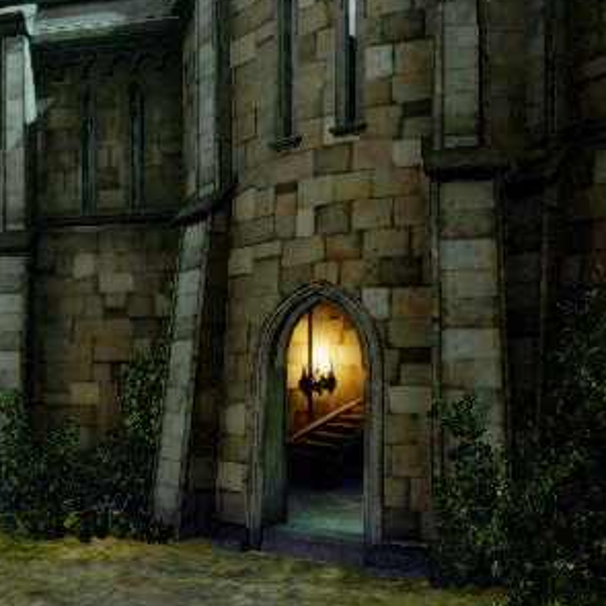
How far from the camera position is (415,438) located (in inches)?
368

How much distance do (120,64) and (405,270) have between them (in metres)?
7.58

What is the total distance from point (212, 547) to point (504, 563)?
4175mm

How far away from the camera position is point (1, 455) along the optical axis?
36.7 feet

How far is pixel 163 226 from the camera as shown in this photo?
1294 centimetres

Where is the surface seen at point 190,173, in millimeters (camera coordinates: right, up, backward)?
(-2236, 2420, -12683)

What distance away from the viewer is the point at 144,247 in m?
12.9

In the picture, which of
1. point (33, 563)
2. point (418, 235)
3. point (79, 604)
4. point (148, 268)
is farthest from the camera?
point (148, 268)

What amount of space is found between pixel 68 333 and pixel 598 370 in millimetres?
8986

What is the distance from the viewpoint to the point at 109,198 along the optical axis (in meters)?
13.1

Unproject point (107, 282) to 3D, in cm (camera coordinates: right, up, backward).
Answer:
(-393, 40, -1272)

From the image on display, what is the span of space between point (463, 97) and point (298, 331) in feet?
31.2

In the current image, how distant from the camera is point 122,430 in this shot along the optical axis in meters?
12.1

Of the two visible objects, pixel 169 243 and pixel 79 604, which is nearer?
pixel 79 604

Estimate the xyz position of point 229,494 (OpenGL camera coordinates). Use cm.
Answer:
(-122, -310, -1030)

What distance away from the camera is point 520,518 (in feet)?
26.9

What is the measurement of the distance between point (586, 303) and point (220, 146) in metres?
5.91

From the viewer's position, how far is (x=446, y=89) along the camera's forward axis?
985 cm

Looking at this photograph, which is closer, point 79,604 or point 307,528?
point 79,604

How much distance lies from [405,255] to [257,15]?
15.6 ft

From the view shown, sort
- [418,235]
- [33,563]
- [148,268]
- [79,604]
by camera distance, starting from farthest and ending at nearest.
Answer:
[148,268] → [418,235] → [33,563] → [79,604]

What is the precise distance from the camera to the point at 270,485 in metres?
10.1

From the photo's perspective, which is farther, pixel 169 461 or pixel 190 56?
pixel 190 56
